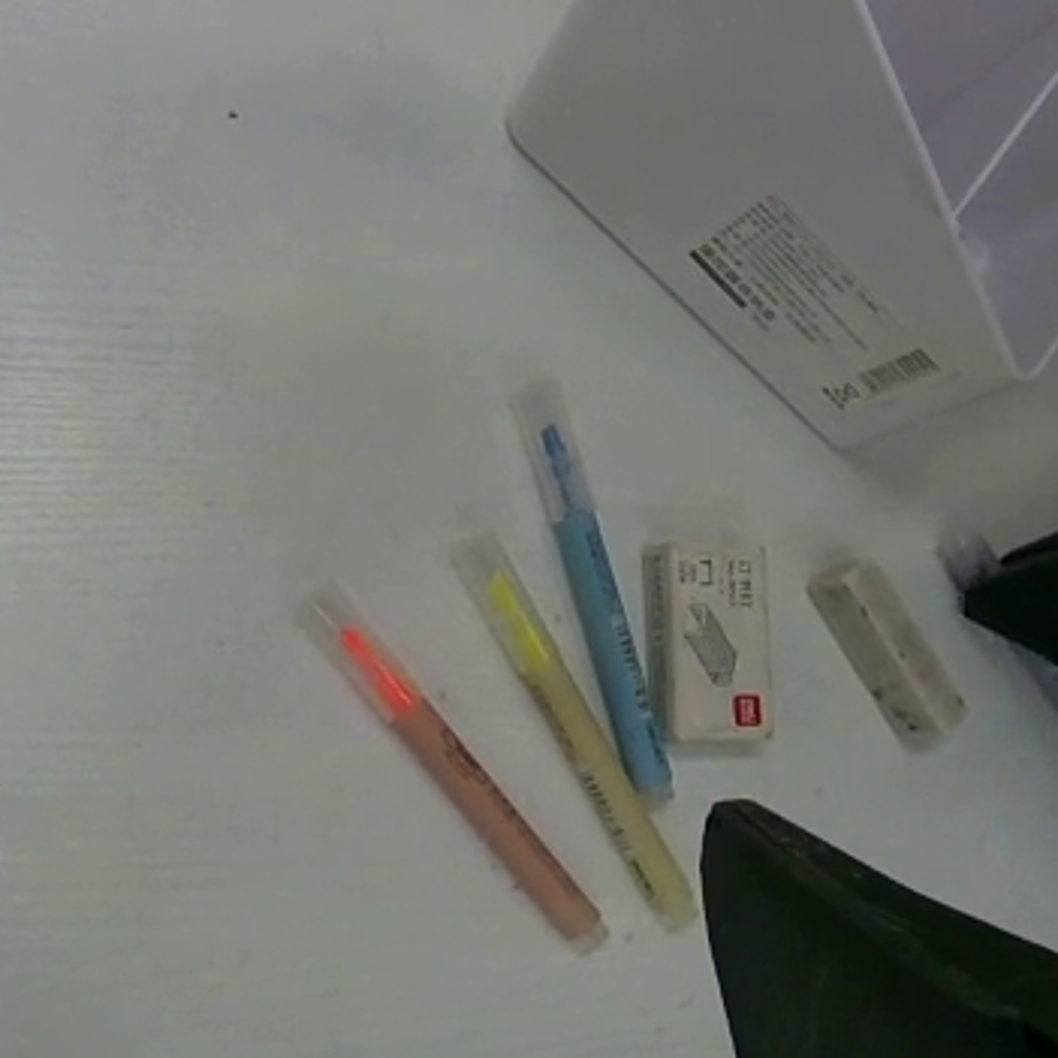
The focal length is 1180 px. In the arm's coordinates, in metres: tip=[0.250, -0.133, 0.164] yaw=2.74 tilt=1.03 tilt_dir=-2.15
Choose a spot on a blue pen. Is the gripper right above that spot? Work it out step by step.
Blue pen: at (538, 408)
Spot straight below the gripper: (193, 823)
Error right in the picture ~ 0.090 m
Error up in the picture ~ 0.113 m
Picture right, in the arm's axes = (cos(yaw), sin(yaw)) = (cos(2.74), sin(2.74)) = (-0.920, 0.391)
Picture up, in the arm's axes = (-sin(yaw), cos(yaw)) = (-0.391, -0.920)
Move = error right * picture right + error up * picture up = 0.090 * (-0.920, 0.391) + 0.113 * (-0.391, -0.920) = (-0.127, -0.069) m
Goal = tip + move = (0.250, -0.133) + (-0.127, -0.069) = (0.123, -0.202) m
Distance to move = sqrt((-0.127)**2 + (-0.069)**2) = 0.145 m
Lined up (within 0.02 m)? 0.145 >= 0.02, so no
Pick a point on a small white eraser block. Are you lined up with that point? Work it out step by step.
Small white eraser block: at (854, 598)
Spot straight below the gripper: (193, 823)
Error right in the picture ~ 0.178 m
Error up in the picture ~ 0.062 m
Picture right, in the arm's axes = (cos(yaw), sin(yaw)) = (cos(2.74), sin(2.74)) = (-0.920, 0.391)
Picture up, in the arm's axes = (-sin(yaw), cos(yaw)) = (-0.391, -0.920)
Move = error right * picture right + error up * picture up = 0.178 * (-0.920, 0.391) + 0.062 * (-0.391, -0.920) = (-0.188, 0.013) m
Goal = tip + move = (0.250, -0.133) + (-0.188, 0.013) = (0.062, -0.120) m
Distance to move = sqrt((-0.188)**2 + 0.013**2) = 0.188 m
Lined up (within 0.02 m)? 0.188 >= 0.02, so no
